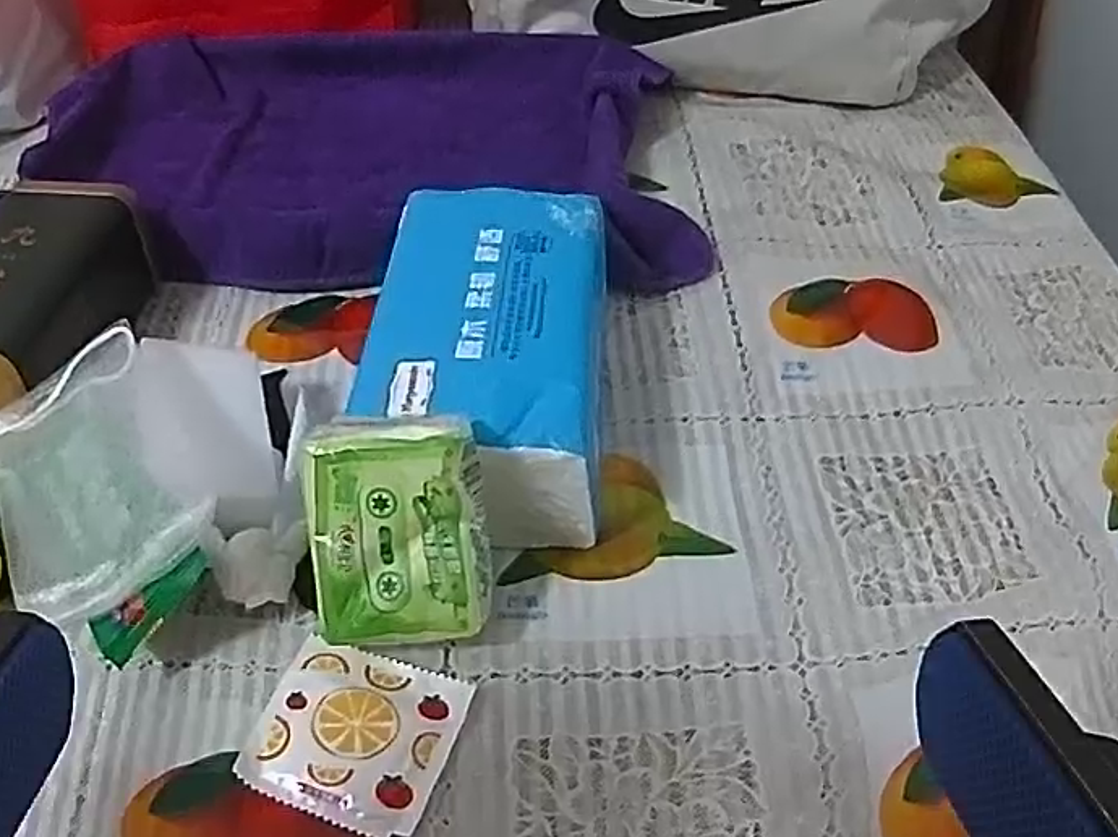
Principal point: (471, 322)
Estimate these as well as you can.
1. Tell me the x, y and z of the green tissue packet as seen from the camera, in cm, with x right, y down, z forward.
[-3.2, 6.3, 31.6]
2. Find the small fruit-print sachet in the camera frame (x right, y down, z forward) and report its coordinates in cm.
[-4.6, 13.1, 30.9]
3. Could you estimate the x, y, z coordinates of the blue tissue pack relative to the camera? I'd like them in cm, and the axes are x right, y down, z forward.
[-0.1, -0.6, 37.4]
